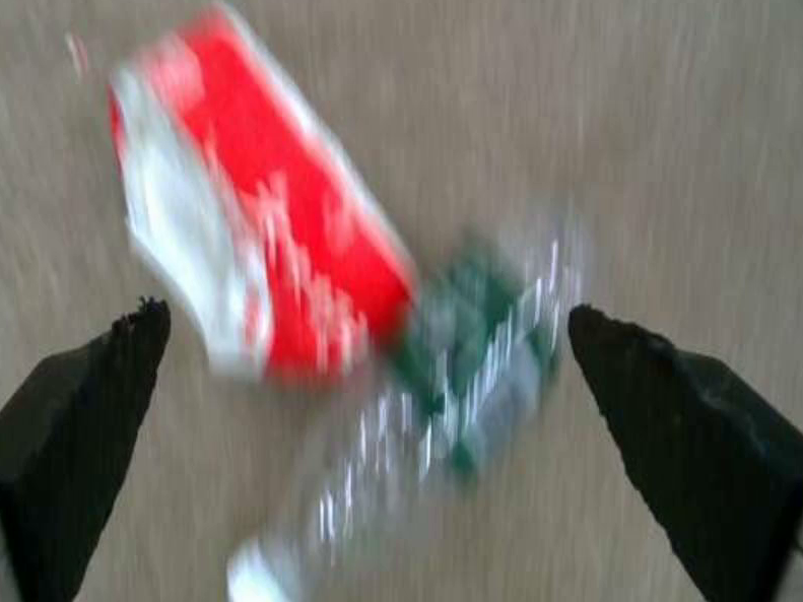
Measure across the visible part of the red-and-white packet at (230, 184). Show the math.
Physical size ≈ 17.8 cm
Endpoints: (145, 51), (348, 368)
Size in the image = √((348 − 145)² + (368 − 51)²) = 376 px
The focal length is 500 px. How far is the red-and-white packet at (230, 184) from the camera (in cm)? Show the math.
Distance from the camera = focal length × physical size / size in the image = 500 × 17.8 / 376 = 23.7 cm
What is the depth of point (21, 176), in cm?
26.5
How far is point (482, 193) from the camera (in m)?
0.262
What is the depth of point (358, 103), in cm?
26.9
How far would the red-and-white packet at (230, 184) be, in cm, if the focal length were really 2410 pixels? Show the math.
Distance from the camera = focal length × physical size / size in the image = 2410 × 17.8 / 376 = 114.1 cm
